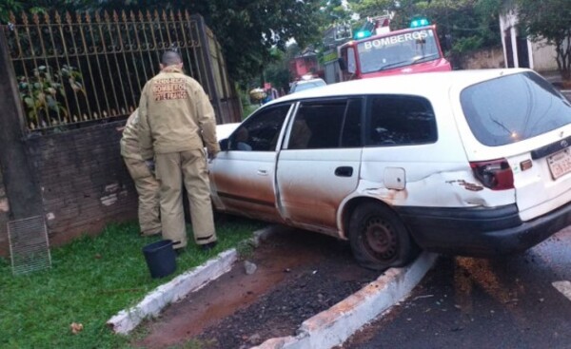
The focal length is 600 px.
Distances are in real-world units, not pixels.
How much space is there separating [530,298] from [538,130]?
116cm

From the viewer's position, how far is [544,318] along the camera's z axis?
12.5 ft

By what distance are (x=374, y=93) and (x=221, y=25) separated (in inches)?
303

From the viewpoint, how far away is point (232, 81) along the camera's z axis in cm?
1248

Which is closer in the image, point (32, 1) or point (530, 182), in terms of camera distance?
point (530, 182)

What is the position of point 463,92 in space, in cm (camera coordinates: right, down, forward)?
(124, -57, 415)

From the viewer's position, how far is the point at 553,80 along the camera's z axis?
2236 cm

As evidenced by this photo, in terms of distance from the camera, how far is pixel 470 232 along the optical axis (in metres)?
3.93

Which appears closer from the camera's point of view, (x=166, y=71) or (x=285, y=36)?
(x=166, y=71)

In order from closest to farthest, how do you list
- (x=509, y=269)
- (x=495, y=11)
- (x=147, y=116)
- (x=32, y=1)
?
(x=509, y=269), (x=147, y=116), (x=32, y=1), (x=495, y=11)

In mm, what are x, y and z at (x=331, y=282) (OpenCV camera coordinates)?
(359, 844, 4648)

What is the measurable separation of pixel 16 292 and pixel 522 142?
408 cm

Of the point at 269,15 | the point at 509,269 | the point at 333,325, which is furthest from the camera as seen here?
the point at 269,15

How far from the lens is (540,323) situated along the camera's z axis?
147 inches

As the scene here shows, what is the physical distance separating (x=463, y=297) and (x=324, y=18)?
474 inches

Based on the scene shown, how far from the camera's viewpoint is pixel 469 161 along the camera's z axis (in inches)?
152

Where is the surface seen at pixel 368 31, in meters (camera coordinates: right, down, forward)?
(1.80, -3.09, 12.92)

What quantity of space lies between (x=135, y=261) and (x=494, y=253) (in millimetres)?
3109

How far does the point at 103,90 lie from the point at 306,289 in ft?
12.1

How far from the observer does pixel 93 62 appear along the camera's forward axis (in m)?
6.91

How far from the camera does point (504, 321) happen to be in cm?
381

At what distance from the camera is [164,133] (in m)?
5.40

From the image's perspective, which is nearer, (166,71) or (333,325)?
(333,325)
